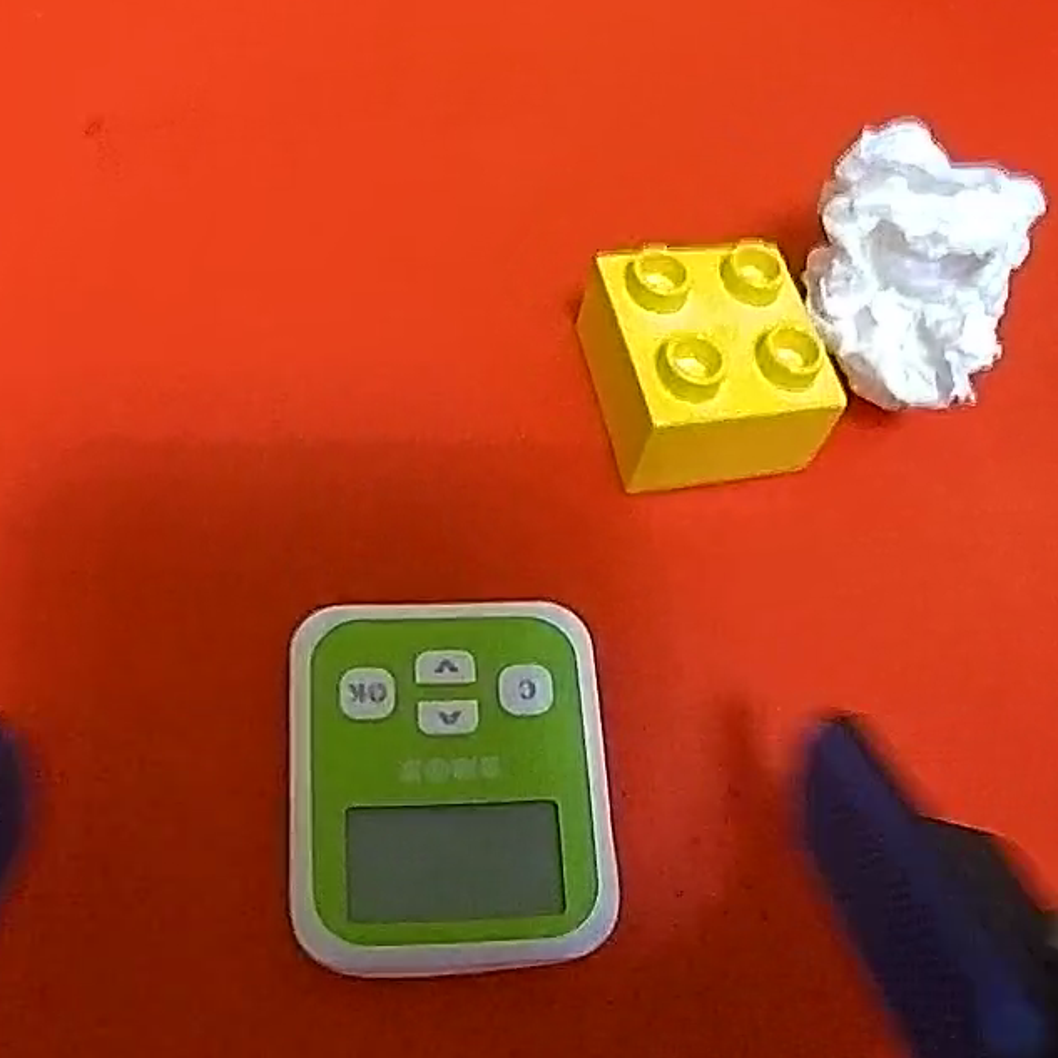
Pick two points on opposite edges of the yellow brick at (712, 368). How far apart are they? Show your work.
Physical size ≈ 3.6 cm
Edge pixels: (694, 247), (729, 479)
Size in pixels = √((729 − 694)² + (479 − 247)²) = 235 px
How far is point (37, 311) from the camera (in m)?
0.17
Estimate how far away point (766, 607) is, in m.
0.14
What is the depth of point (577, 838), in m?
0.12
